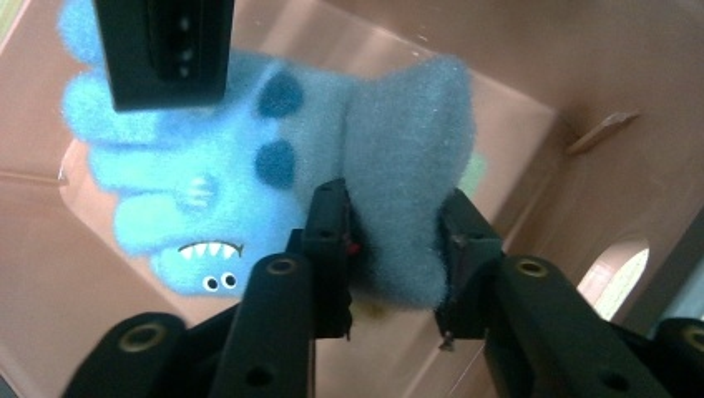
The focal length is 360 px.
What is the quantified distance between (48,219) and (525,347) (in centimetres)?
23.3

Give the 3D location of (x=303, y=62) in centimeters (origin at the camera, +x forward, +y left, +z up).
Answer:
(18.2, 2.5, 6.9)

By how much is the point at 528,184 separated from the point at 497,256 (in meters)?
0.082

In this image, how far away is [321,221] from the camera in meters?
0.083

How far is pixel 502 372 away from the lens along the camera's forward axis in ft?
0.227

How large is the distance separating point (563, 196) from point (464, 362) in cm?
7.7

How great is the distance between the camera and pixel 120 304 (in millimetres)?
166

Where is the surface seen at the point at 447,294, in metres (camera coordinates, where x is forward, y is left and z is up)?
(0.084, -0.022, -0.022)

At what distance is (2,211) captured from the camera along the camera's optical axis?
17.8 centimetres

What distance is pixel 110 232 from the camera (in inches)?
7.89

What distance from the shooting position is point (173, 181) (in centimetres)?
11.7

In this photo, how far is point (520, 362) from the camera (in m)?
0.065

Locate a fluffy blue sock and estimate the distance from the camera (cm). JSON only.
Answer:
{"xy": [206, 166], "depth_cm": 11.6}

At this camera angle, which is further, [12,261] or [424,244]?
[12,261]

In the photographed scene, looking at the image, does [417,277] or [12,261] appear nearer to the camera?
[417,277]

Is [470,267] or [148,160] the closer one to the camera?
[470,267]

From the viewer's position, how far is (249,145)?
115mm

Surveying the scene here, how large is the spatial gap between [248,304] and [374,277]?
38 mm
